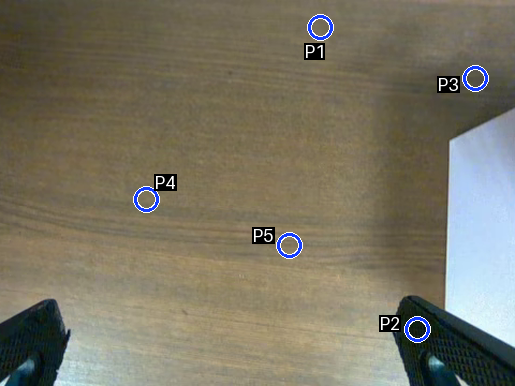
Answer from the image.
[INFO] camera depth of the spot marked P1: 370 millimeters
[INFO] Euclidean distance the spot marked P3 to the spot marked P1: 163 millimeters
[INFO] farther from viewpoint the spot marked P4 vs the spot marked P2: The spot marked P4
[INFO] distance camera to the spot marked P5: 337 millimeters
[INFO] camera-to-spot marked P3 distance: 360 millimeters
